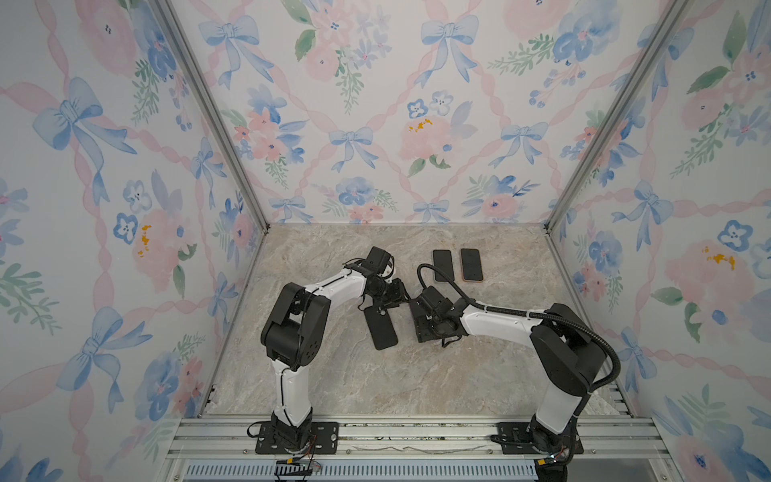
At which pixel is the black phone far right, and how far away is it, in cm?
(472, 270), 108.6 cm
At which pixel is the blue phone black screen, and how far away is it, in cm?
(443, 264), 110.3 cm
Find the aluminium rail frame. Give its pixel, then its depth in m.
(620, 438), 0.771 m
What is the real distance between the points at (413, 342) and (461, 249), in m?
0.422
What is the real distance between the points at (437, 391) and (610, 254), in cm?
68.6
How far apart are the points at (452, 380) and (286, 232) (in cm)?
83.6
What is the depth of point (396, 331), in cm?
94.5
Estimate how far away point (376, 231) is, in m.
1.216
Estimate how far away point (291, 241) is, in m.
1.180
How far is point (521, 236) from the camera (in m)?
1.207
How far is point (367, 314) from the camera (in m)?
0.992
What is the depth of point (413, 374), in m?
0.863
